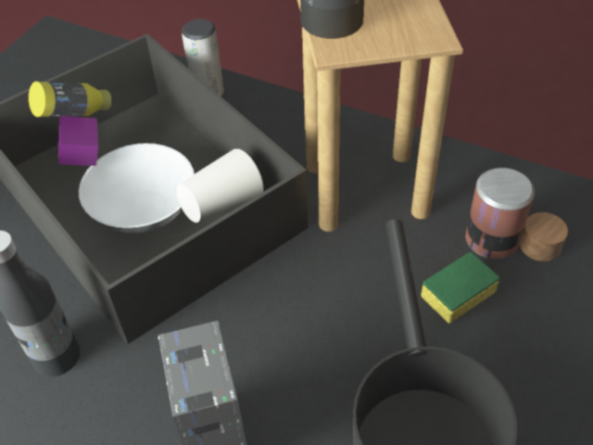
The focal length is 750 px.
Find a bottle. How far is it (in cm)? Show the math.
Pixel: (67, 99)
Edges: (29, 99), (110, 99)
Size in the image = 110 - 29 = 81 px
True size ≈ 11.7 cm
Distance from the camera = focal length * true size / size in the image = 750 * 11.7 / 81 = 108.3 cm
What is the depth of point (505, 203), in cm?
96.0
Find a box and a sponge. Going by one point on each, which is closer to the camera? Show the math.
Box: at (201, 387), depth ≈ 74.1 cm
Sponge: at (460, 286), depth ≈ 97.3 cm
Depths: 74.1 < 97.3
Closer: box
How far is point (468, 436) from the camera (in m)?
0.872
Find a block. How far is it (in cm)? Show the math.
Pixel: (78, 141)
Edges: (59, 140), (97, 141)
Size in the image = sqrt((97 - 59)^2 + (141 - 140)^2) = 38 px
True size ≈ 5.2 cm
Distance from the camera = focal length * true size / size in the image = 750 * 5.2 / 38 = 102.6 cm
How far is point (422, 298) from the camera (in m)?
1.003
